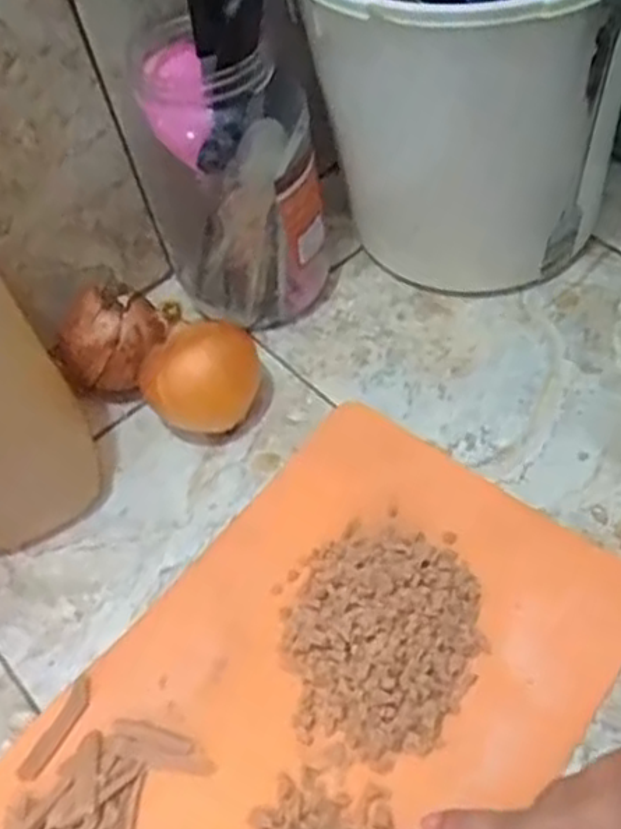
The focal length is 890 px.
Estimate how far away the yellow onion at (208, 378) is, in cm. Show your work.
Opposite edges: (138, 378), (262, 378)
Real size ≈ 8.2 cm
Apparent size = 262 - 138 = 124 px
Depth = focal length · real size / apparent size = 890 · 8.2 / 124 = 58.9 cm
